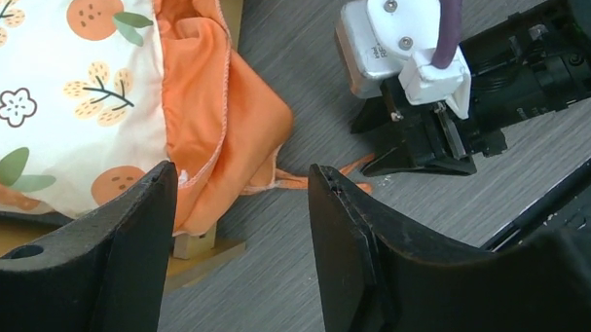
Where along the depth axis is the orange ruffle, counting from the camera?
Options: 25.4 centimetres | 16.7 centimetres
Answer: 25.4 centimetres
If I wanted my jaws lined up with the orange ruffle, how far would I slide sideways, in cm?
Answer: left by 1.3 centimetres
